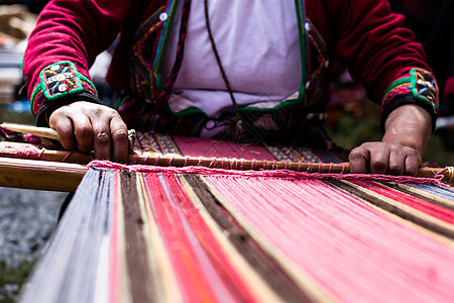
- I want to know how far the embroidered cuff near column 60, row 90 is from the camera.
- about 65.5 cm
